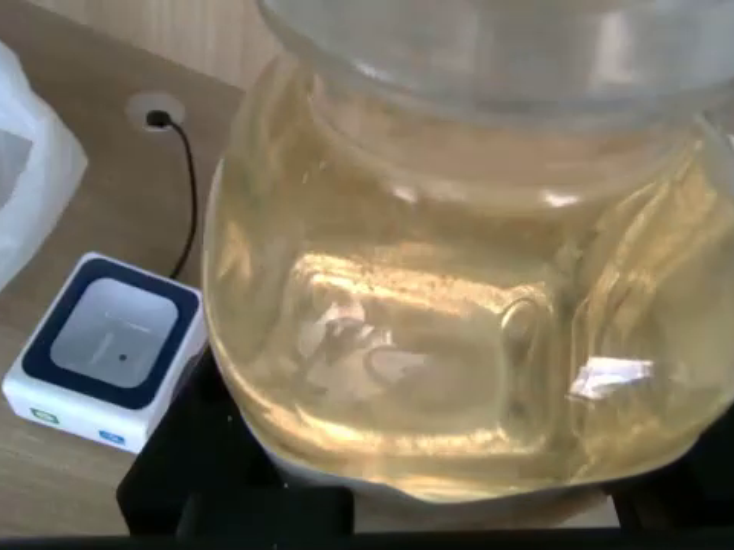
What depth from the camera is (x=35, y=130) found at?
0.374m

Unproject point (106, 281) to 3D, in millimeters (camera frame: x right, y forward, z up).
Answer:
(-179, 348, -5)

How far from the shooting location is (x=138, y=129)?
1.631 feet

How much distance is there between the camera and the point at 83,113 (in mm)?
488

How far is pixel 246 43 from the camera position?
0.505 meters

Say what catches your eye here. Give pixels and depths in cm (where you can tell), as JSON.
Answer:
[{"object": "white barcode scanner", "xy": [104, 352], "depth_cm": 33.1}, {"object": "bottle", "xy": [488, 291]}]

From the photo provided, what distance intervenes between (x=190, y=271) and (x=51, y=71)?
0.867ft

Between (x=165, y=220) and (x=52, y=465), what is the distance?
21.4 centimetres

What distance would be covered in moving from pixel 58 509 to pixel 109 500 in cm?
2.9

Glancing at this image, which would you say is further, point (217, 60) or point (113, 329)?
point (217, 60)

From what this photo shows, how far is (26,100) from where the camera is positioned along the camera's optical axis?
0.370 metres

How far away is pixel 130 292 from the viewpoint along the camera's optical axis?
0.350 meters

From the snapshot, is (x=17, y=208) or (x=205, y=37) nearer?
(x=17, y=208)

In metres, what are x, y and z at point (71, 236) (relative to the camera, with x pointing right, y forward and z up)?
(-0.249, 0.426, 0.033)

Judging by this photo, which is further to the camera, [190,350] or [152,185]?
[152,185]

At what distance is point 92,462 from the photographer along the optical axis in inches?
13.69

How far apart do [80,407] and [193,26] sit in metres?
0.382

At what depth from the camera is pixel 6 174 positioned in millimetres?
407
